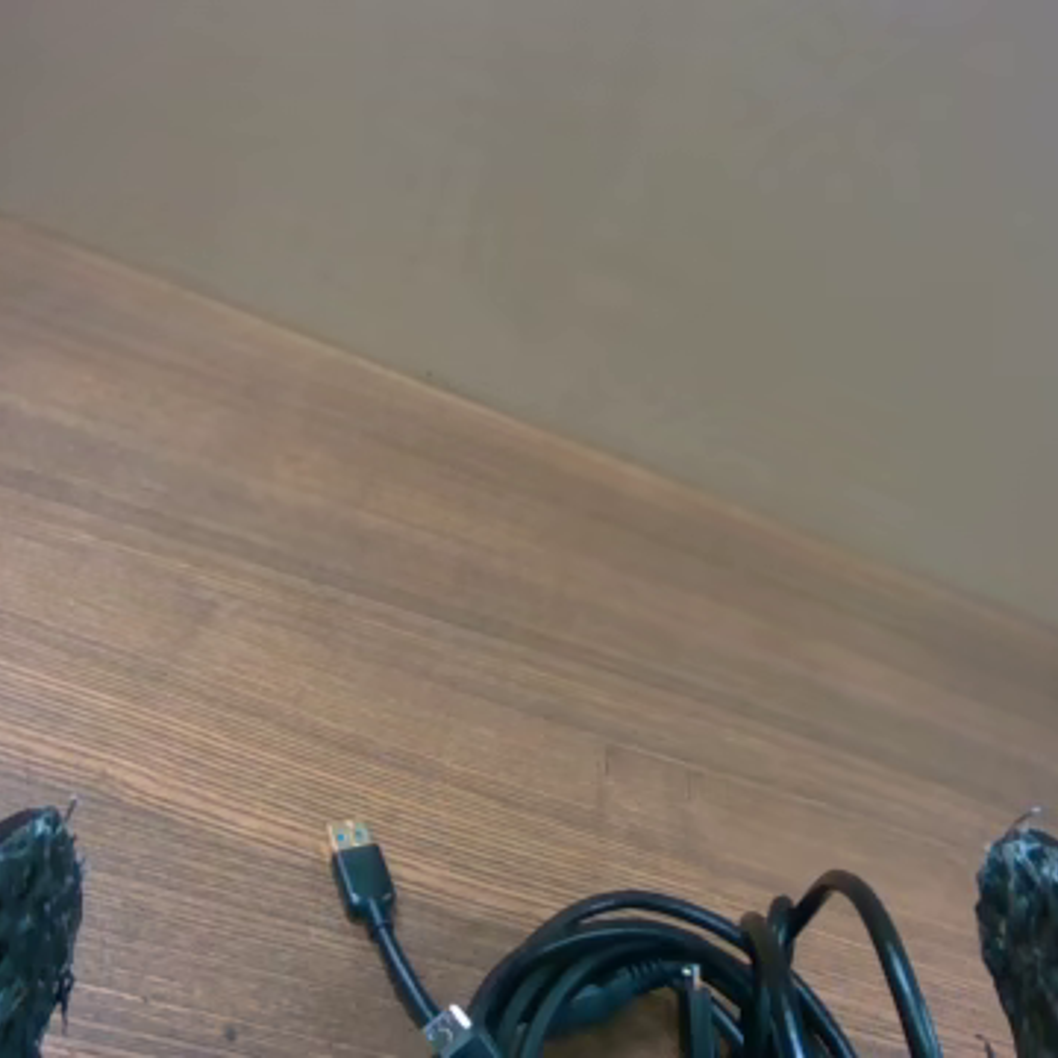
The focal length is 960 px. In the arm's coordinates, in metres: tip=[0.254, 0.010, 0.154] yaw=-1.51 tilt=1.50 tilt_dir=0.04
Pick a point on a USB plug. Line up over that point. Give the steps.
USB plug: pixel (360, 868)
Spot straight below the gripper: below the image
Error right in the image ≈ 0.004 m
Error up in the image ≈ 0.129 m
Image right, in the arm's axes = (cos(yaw), sin(yaw)) = (cos(-1.51), sin(-1.51)) = (0.061, -0.998)
Image up, in the arm's axes = (-sin(yaw), cos(yaw)) = (0.998, 0.061)
Move = error right × image right + error up × image up = 0.004 × (0.061, -0.998) + 0.129 × (0.998, 0.061) = (0.129, 0.004) m
New position = tip + move = (0.254, 0.010) + (0.129, 0.004) = (0.383, 0.014) m
Distance to move = √(0.129² + 0.004²) = 0.129 m
Lined up to begin with (within 0.02 m)? 0.129 ≥ 0.02, so no
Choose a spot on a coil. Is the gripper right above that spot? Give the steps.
Coil: pixel (706, 971)
Spot straight below the gripper: below the image
Error right in the image ≈ 0.104 m
Error up in the image ≈ 0.104 m
Image right, in the arm's axes = (cos(yaw), sin(yaw)) = (cos(-1.51), sin(-1.51)) = (0.061, -0.998)
Image up, in the arm's axes = (-sin(yaw), cos(yaw)) = (0.998, 0.061)
Move = error right × image right + error up × image up = 0.104 × (0.061, -0.998) + 0.104 × (0.998, 0.061) = (0.110, -0.097) m
New position = tip + move = (0.254, 0.010) + (0.110, -0.097) = (0.364, -0.087) m
Distance to move = √(0.110² + (-0.097)²) = 0.147 m
Lined up (within 0.02 m)? 0.147 ≥ 0.02, so no
